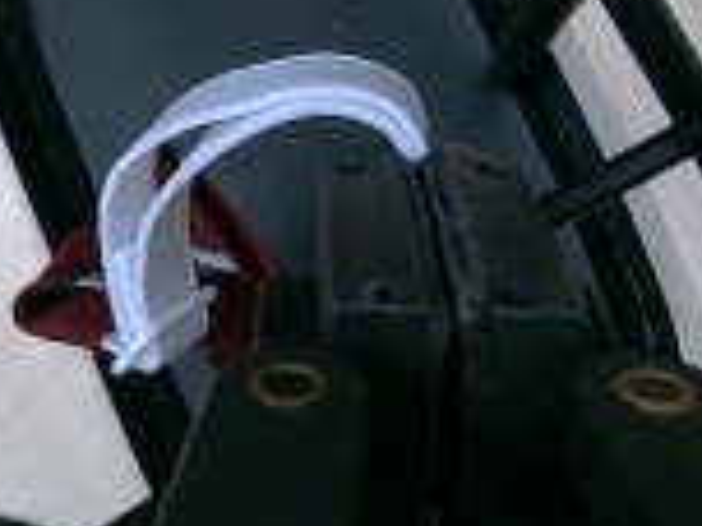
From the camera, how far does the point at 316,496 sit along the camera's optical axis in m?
0.063

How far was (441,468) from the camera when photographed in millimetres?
84

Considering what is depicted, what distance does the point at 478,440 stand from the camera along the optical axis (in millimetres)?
81

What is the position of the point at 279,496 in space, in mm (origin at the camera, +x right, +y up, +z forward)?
(-4, -14, 63)

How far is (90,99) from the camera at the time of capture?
0.314 meters

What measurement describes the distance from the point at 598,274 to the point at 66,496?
17.7 centimetres

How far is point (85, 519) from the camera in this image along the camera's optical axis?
0.319m

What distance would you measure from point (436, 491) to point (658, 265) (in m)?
0.242

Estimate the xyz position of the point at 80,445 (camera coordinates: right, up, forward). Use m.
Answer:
(-0.085, -0.056, 0.318)

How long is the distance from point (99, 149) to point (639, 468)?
0.891 feet

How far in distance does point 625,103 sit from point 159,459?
0.593 ft

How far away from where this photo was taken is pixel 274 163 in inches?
12.24

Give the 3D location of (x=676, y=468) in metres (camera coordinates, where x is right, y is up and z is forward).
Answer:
(0.020, -0.013, 0.066)

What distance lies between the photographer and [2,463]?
1.049ft

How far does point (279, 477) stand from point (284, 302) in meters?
0.028

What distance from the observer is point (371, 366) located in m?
0.080

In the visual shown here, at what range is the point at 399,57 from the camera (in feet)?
1.009

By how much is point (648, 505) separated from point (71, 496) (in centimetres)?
28.3

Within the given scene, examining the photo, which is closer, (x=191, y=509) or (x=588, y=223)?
(x=191, y=509)
